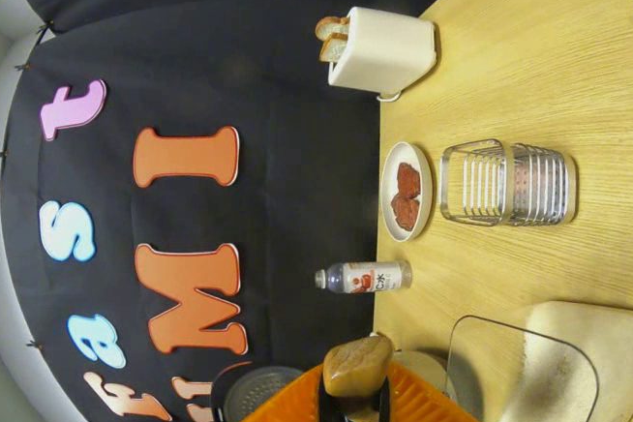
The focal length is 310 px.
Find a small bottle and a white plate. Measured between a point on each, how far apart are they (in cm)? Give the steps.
Small bottle: pixel (349, 278), depth ~ 57.3 cm
White plate: pixel (388, 191), depth ~ 68.7 cm
Gap in the image plane ~ 22.0 cm
Depth gap = 68.7 - 57.3 = 11.4 cm
Straight-line distance = sqrt(gap in the image plane**2 + depth gap**2) = sqrt(22.0**2 + 11.4**2) = 24.8 cm
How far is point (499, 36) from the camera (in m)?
0.292
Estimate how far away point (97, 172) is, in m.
0.632
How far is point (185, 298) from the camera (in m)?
0.737
